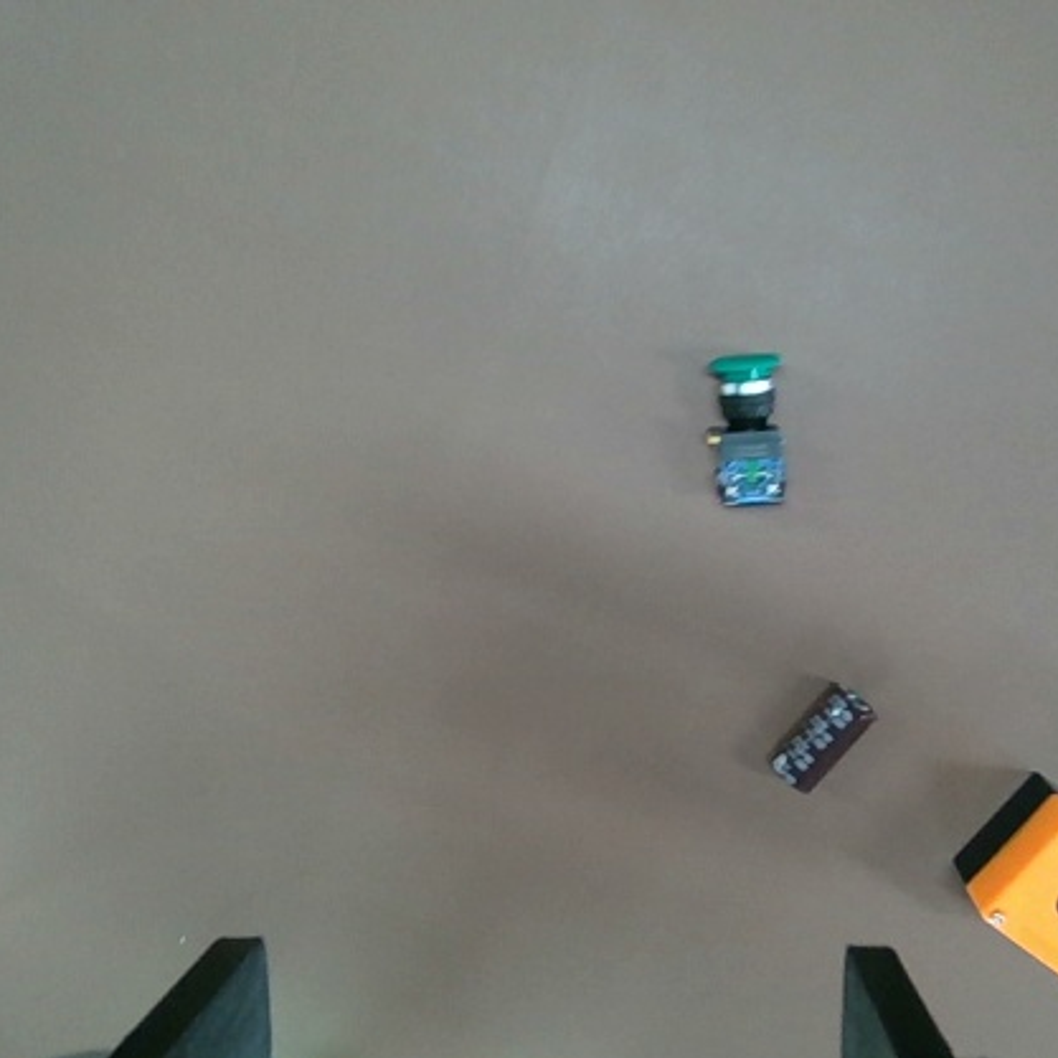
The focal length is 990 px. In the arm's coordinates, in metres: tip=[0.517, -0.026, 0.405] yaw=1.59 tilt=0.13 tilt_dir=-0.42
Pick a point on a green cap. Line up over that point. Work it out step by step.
Green cap: at (734, 369)
Where the gripper would land: (642, 550)
Gap right in the image ~ 0.050 m
Gap up in the image ~ 0.102 m
Image right, in the arm's axes = (cos(yaw), sin(yaw)) = (cos(1.59), sin(1.59)) = (-0.019, 1.000)
Image up, in the arm's axes = (-sin(yaw), cos(yaw)) = (-1.000, -0.019)
Move = gap right * image right + gap up * image up = 0.050 * (-0.019, 1.000) + 0.102 * (-1.000, -0.019) = (-0.103, 0.048) m
Goal = tip + move = (0.517, -0.026) + (-0.103, 0.048) = (0.414, 0.022) m
Distance to move = sqrt((-0.103)**2 + 0.048**2) = 0.114 m
Lined up before the move (within 0.02 m)? 0.114 >= 0.02, so no
